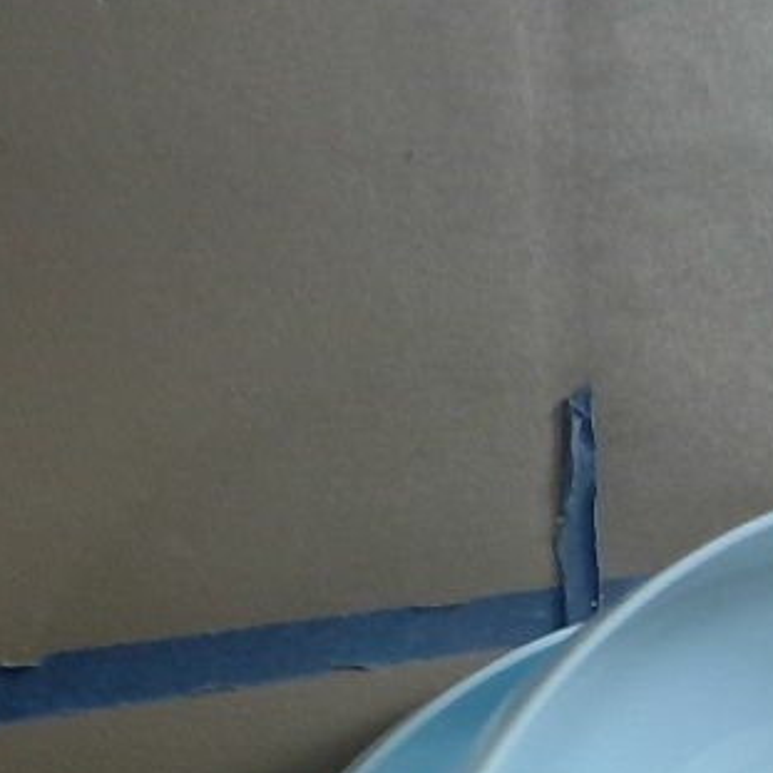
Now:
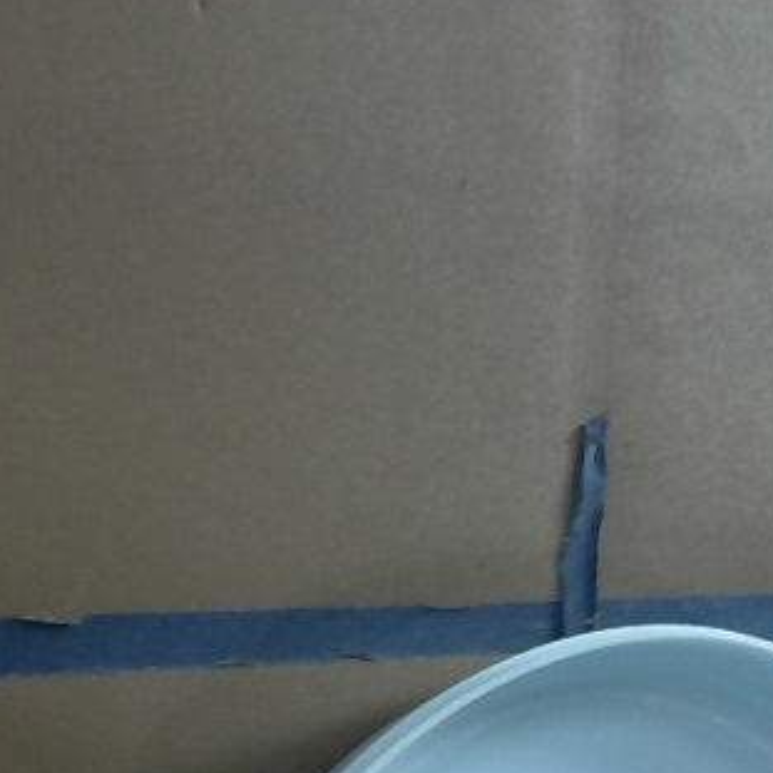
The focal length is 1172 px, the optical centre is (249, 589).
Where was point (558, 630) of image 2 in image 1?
[560, 620]
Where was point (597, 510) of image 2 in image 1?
[590, 487]
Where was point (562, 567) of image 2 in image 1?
[558, 550]
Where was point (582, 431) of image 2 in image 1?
[566, 405]
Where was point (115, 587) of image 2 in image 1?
[76, 622]
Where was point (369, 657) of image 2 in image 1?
[359, 670]
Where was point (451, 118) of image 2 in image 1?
[389, 86]
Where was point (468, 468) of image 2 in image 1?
[446, 457]
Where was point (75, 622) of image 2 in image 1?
[36, 664]
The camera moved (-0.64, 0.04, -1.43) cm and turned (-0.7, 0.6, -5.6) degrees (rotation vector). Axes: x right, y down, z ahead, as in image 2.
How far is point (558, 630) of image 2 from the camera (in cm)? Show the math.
Same point in image 1: (560, 620)
Lens distortion: small
With the camera's turn undone = (560, 620) rotated by (0.7, -0.6, 5.6) degrees = (543, 635)
Shift in x = 543 - 558 = -15 px
Pixels from centre = 543 - 249 = 294 px
Depth = (focal length * move right - pixels from centre * move ahead) / shift = (1172 * (-0.64) - 294 * (-1.43)) / (-15) = (-750.08 - (-420.42)) / (-15) = -329.66 / (-15) = 22.0 cm
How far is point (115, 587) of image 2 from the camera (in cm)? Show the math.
Same point in image 1: (76, 622)
Lens distortion: small
With the camera's turn undone = (76, 622) rotated by (0.7, -0.6, 5.6) degrees = (62, 590)
Shift in x = 62 - 115 = -53 px
Pixels from centre = 62 - 249 = -187 px
Depth = (focal length * move right - pixels from centre * move ahead) / shift = (1172 * (-0.64) - (-187) * (-1.43)) / (-53) = (-750.08 - 267.41) / (-53) = -1017.49 / (-53) = 19.2 cm
